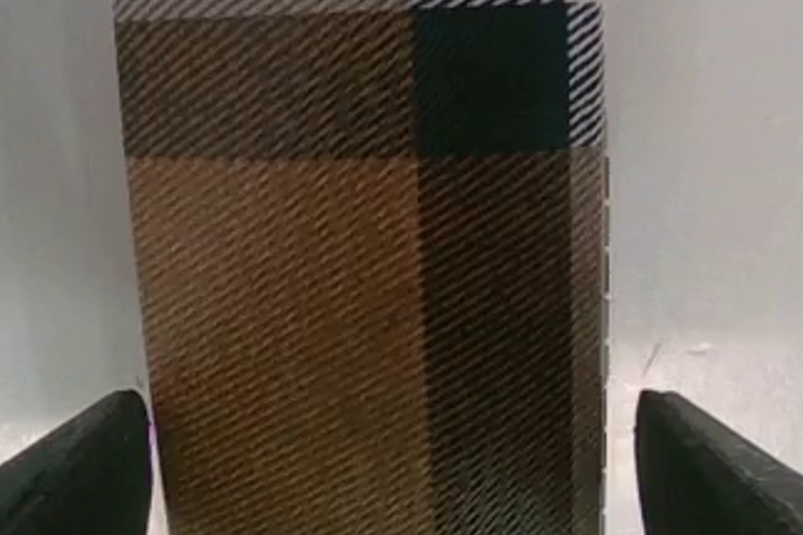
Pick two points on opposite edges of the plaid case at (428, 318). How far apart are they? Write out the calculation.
Actual size: about 5.8 cm
Opposite edges: (144, 330), (602, 312)
Size in pixels = sqrt((602 - 144)^2 + (330 - 312)^2) = 458 px
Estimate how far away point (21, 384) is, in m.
0.164
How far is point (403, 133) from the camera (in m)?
0.123
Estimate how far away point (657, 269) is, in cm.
17.5
